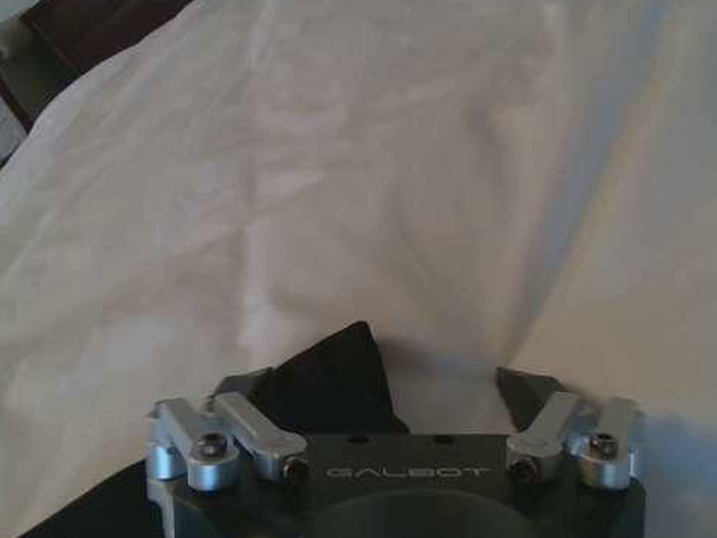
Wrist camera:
How far does the camera sit from the surface at (222, 368)?
0.278 metres
What's the as-the-crow-flies distance from the surface at (649, 155) to the surface at (664, 285)?
0.056 metres
Please determine whether the surface at (395, 401) is closer to the camera than the surface at (652, 9). Answer yes or no.
yes
Is the surface at (664, 285) farther from the camera than the surface at (649, 155), or is it the other way around?
the surface at (649, 155)
Give the depth of the surface at (497, 304) relative to the camera.
0.211 metres
Estimate the camera's range to the surface at (199, 248).
0.390 metres
Could you tell me how far apart the surface at (652, 9) and the surface at (497, 304) really are?
0.162 metres
